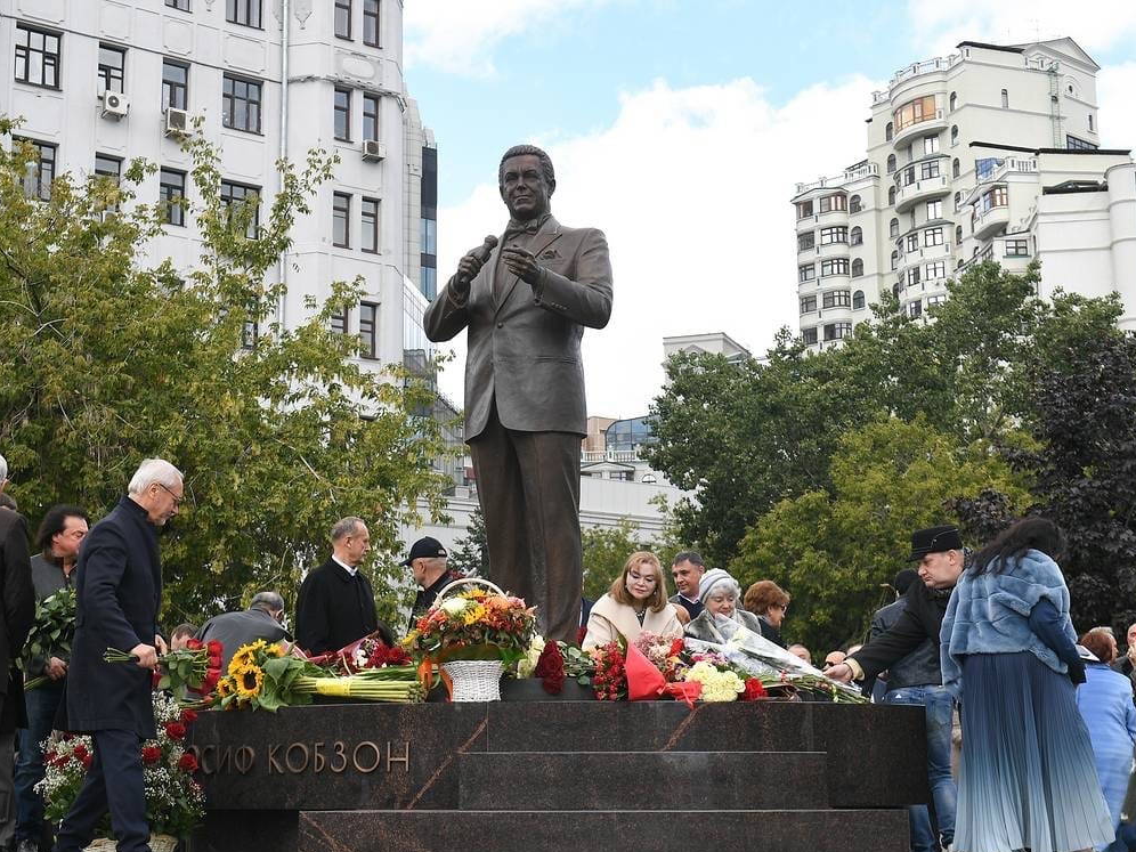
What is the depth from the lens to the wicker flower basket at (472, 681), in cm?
825.0
